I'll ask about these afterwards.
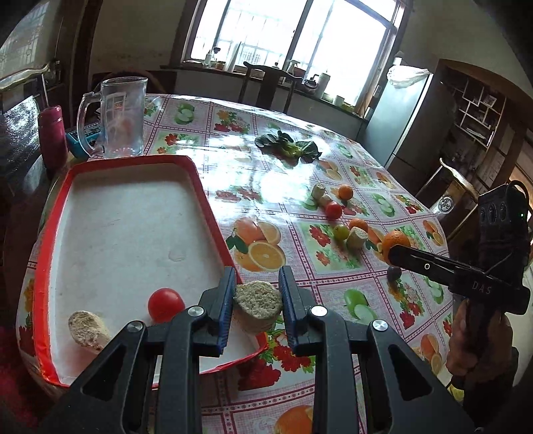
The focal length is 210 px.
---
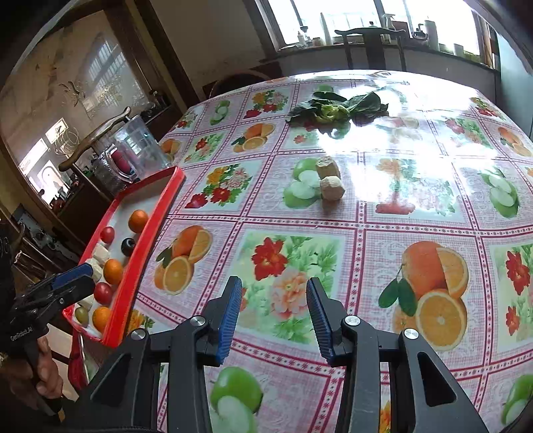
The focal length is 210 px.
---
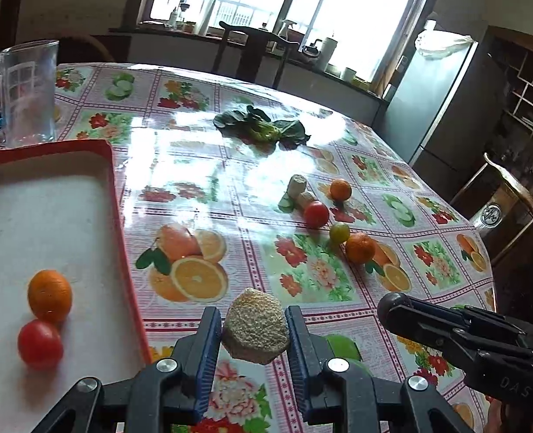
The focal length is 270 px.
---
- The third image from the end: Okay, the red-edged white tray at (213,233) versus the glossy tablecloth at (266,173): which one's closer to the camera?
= red-edged white tray
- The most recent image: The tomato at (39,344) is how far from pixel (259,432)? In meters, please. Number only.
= 0.149
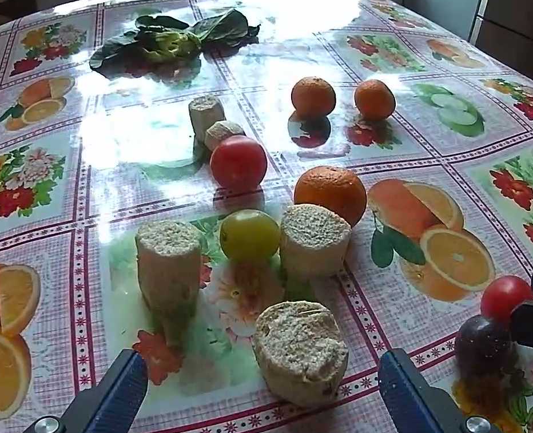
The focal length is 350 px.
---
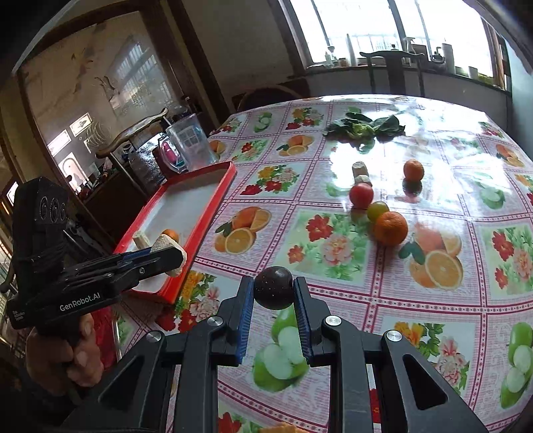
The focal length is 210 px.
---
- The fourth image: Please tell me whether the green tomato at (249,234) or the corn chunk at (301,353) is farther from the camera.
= green tomato
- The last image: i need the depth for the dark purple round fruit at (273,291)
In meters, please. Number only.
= 0.114
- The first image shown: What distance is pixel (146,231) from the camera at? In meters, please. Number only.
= 0.223
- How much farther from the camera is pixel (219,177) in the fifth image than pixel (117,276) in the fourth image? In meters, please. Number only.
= 0.258
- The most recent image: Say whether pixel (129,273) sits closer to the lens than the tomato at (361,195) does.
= yes
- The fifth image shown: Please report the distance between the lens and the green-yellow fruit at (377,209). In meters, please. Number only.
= 0.206
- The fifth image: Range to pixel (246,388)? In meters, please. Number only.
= 0.139
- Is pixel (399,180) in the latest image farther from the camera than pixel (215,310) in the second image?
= yes
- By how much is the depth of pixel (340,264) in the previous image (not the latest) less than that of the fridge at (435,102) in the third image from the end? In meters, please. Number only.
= 1.149
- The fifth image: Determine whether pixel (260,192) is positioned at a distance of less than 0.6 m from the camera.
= yes
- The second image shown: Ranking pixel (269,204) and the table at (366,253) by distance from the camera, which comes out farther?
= pixel (269,204)
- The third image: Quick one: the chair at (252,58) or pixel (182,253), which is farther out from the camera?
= chair at (252,58)
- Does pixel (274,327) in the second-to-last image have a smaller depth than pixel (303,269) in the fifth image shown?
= yes
